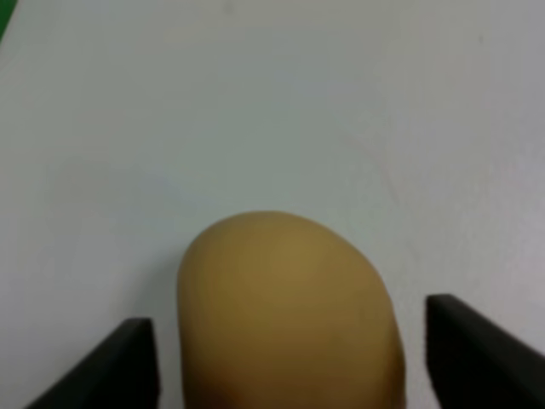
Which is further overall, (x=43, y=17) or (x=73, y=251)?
(x=43, y=17)

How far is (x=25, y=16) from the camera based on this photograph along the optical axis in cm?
21.2

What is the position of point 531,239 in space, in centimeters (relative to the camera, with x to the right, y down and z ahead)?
(8.8, 1.3, 17.6)

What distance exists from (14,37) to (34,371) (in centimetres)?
13.0

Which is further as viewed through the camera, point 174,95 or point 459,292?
point 174,95

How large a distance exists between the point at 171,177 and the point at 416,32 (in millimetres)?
107

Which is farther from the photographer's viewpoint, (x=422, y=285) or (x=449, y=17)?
(x=449, y=17)

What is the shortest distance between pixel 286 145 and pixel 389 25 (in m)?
0.062

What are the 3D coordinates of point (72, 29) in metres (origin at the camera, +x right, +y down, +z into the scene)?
(-0.079, -0.068, 0.208)

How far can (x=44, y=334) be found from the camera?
0.576 feet

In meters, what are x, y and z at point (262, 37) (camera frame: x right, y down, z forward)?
(-0.003, -0.064, 0.202)

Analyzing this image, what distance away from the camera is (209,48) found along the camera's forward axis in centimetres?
20.2

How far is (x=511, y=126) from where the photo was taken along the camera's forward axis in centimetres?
18.6

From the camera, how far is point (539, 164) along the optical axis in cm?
18.2

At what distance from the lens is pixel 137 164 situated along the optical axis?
0.191 meters

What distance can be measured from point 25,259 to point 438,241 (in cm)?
14.3

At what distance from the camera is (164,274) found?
0.587ft

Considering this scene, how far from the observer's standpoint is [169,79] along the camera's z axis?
20.0 centimetres

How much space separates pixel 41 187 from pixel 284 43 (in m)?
0.106

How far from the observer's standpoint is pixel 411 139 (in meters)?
0.187
